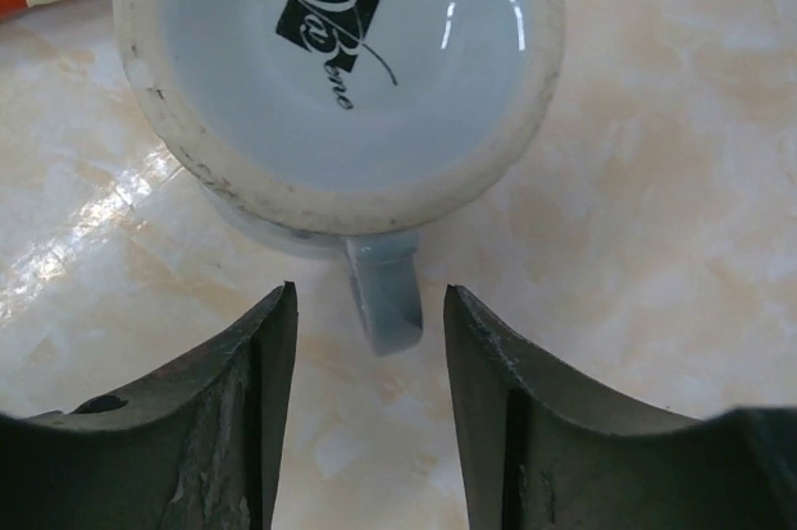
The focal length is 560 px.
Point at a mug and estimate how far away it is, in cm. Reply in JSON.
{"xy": [342, 42], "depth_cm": 8.8}
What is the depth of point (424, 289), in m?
0.181
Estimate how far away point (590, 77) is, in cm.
18.9
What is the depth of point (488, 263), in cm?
18.5
